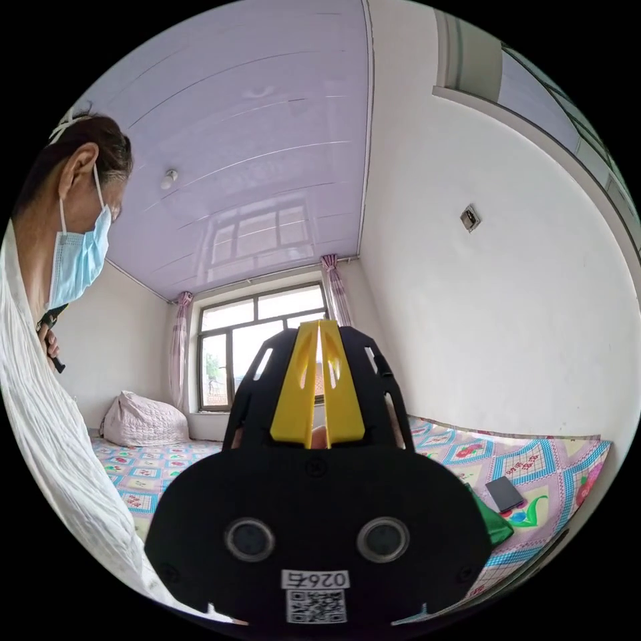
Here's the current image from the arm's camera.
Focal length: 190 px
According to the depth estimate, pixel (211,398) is 2.9 meters from the camera.
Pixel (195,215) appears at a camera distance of 1.9 meters.
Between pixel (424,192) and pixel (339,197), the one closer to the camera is pixel (424,192).
